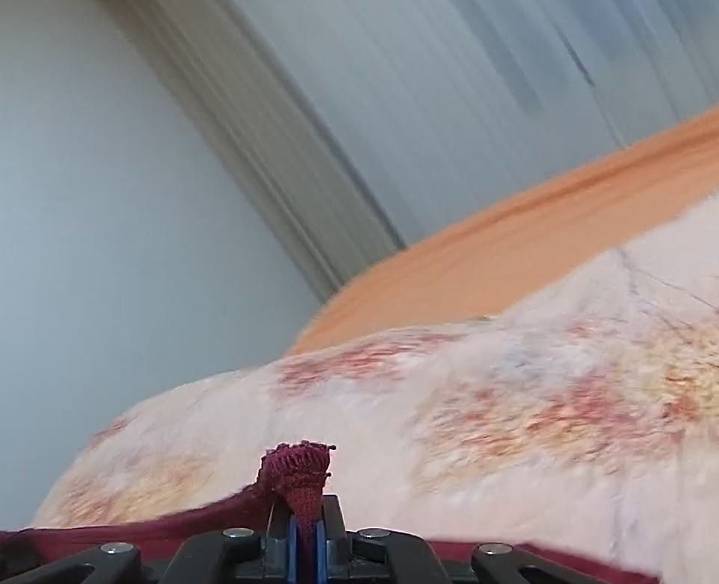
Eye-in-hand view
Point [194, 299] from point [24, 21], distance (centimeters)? Roughly 162 centimeters.
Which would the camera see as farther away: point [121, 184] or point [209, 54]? Point [209, 54].
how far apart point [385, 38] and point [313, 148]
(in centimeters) Roughly 64 centimeters.
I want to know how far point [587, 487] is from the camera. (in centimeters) Roughly 25 centimeters.
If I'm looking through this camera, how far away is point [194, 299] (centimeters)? Roughly 229 centimeters.
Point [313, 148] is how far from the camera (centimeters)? Roughly 264 centimeters.
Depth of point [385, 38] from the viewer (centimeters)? Roughly 229 centimeters.
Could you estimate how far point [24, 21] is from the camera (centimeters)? Roughly 208 centimeters.
